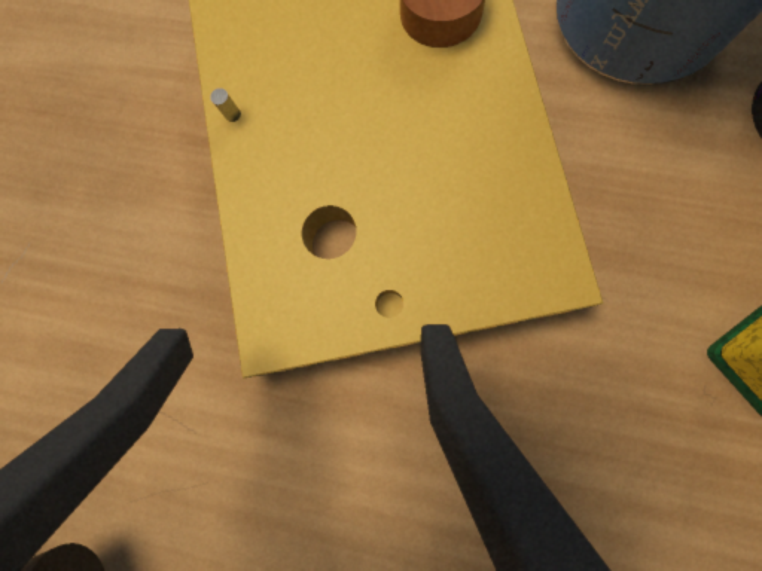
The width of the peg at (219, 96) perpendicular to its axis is 0.6 cm.
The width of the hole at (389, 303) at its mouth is 1.0 cm.
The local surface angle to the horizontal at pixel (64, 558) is 90 deg.
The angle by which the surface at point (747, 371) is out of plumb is 1 deg.
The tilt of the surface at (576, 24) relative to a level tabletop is 90 deg.
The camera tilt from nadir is 10 deg.
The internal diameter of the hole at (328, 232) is 1.9 cm.
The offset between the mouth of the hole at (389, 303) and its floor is 0.8 cm.
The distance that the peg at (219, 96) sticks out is 1.1 cm.
